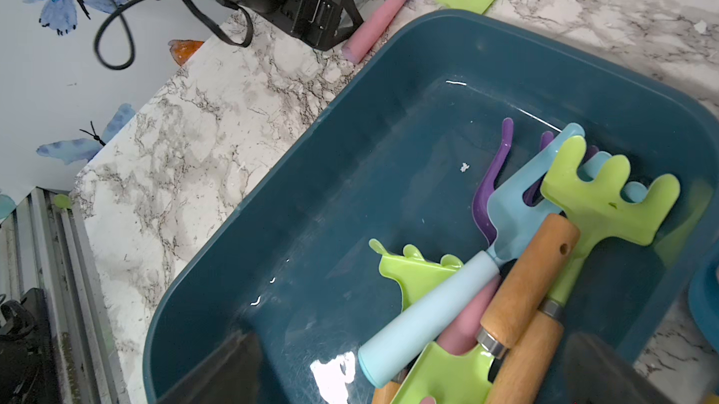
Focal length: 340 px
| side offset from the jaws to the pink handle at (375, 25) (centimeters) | 3.5 left |
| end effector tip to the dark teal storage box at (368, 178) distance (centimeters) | 22.3 |
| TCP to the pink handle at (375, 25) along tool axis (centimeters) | 35.3 |
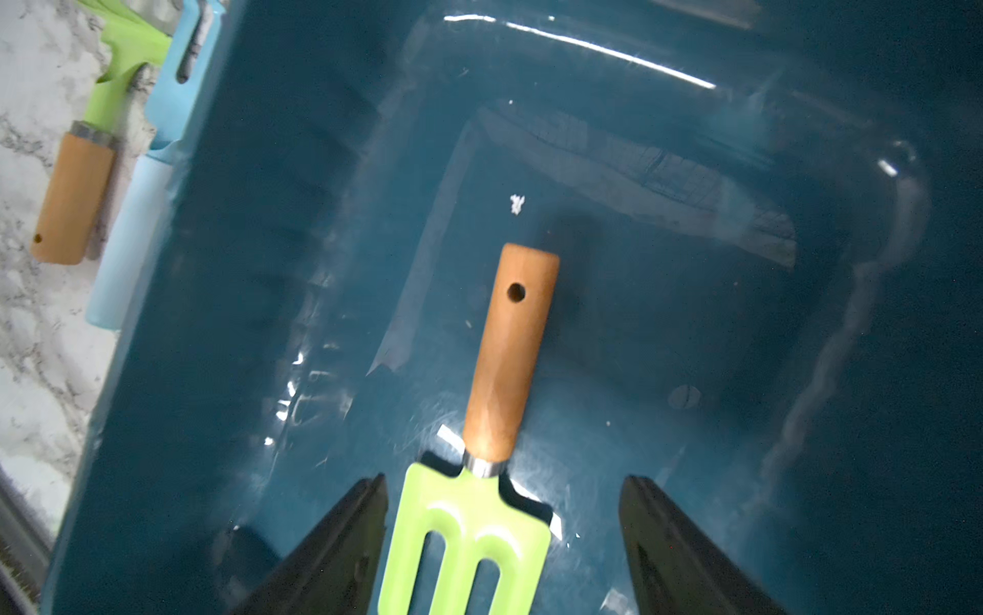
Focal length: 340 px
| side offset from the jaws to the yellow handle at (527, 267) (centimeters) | 1.1 right |
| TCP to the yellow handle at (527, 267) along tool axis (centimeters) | 5.7 |
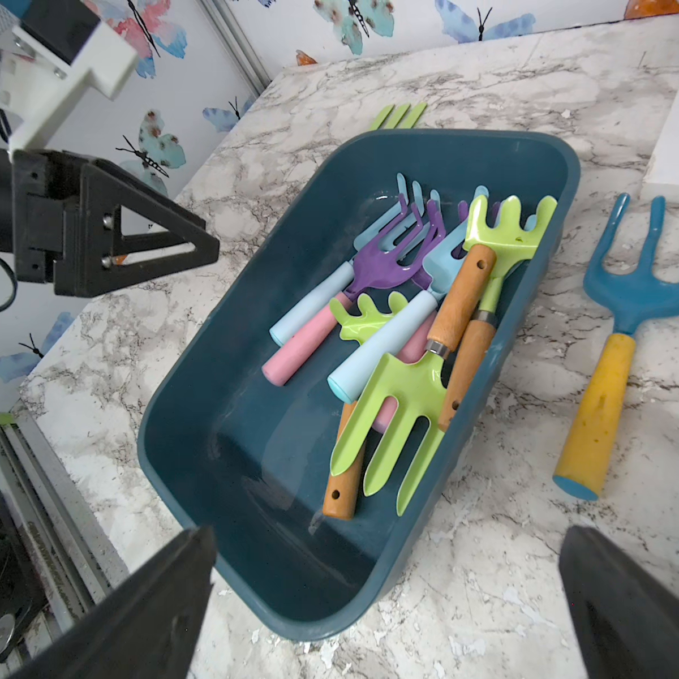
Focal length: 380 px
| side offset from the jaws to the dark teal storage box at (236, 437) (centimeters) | 13.2 left |
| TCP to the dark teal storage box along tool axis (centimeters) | 21.3 |
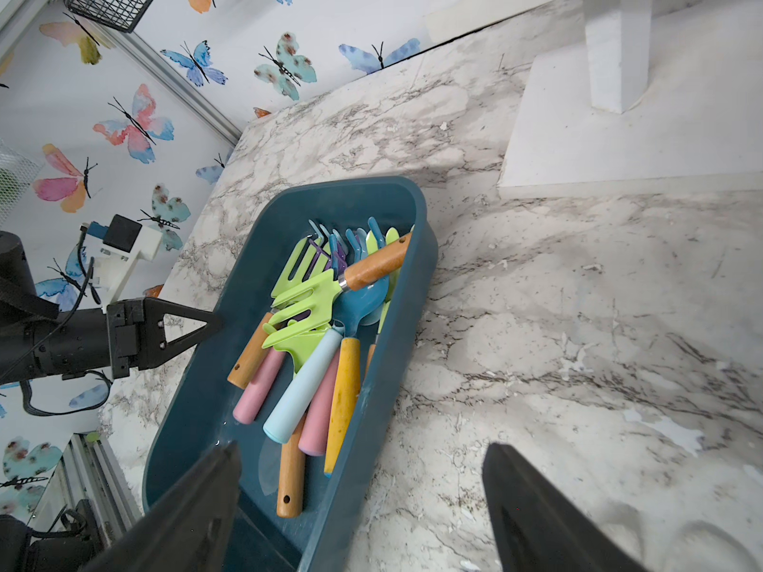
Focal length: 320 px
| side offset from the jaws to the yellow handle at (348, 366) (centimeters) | 0.5 left |
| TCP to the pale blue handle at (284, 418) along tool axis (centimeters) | 13.1 |
